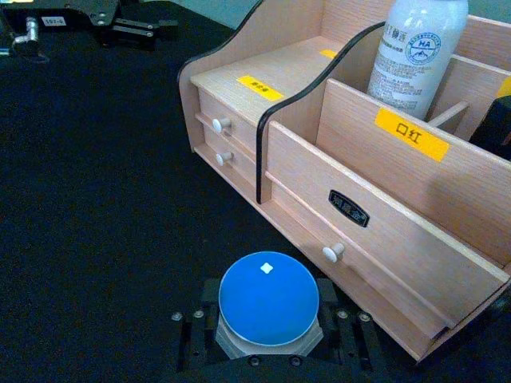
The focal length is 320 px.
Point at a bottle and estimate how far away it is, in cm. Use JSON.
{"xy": [423, 31], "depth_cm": 17.9}
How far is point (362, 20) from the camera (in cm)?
30.9
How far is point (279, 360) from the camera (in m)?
0.103
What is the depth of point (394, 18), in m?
0.188
